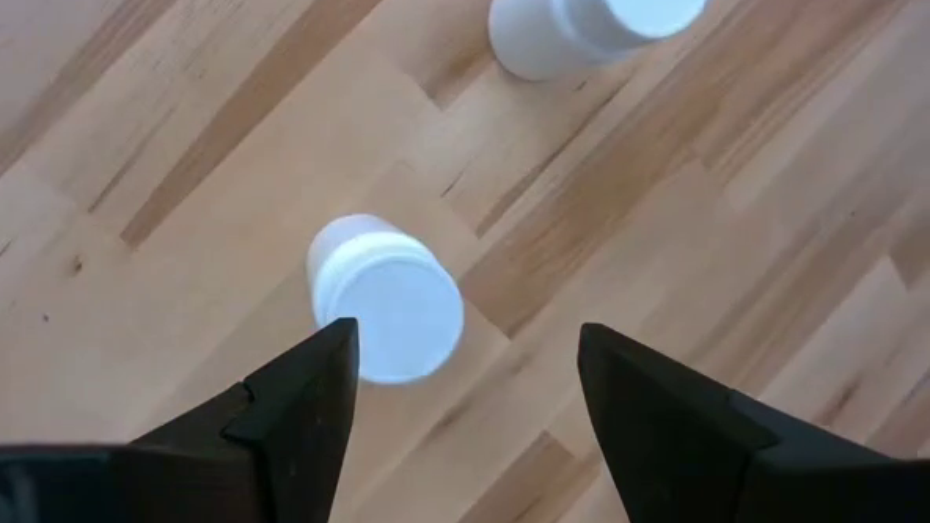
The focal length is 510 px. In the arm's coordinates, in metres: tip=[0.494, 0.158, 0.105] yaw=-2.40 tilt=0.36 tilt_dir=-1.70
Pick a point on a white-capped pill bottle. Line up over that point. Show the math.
White-capped pill bottle: at (385, 300)
Spot straight below the gripper: (443, 322)
Offset right in the picture ≈ -0.015 m
Offset up in the picture ≈ 0.007 m
Picture right, in the arm's axes = (cos(yaw), sin(yaw)) = (cos(-2.40), sin(-2.40)) = (-0.737, -0.675)
Picture up, in the arm's axes = (-sin(yaw), cos(yaw)) = (0.675, -0.737)
Move = offset right × picture right + offset up × picture up = -0.015 × (-0.737, -0.675) + 0.007 × (0.675, -0.737) = (0.016, 0.005) m
Target = tip + move = (0.494, 0.158) + (0.016, 0.005) = (0.510, 0.163) m
Distance to move = √(0.016² + 0.005²) = 0.017 m
Lined up already (within 0.02 m)? 0.017 < 0.02, so yes
